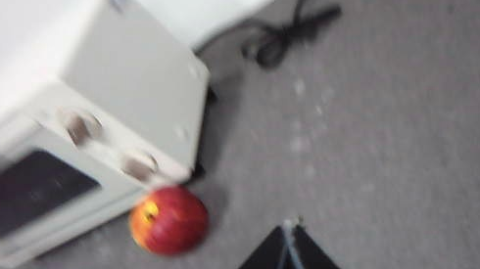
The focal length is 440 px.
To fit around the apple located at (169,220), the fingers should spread 7 centimetres.
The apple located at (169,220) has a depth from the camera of 44 centimetres.
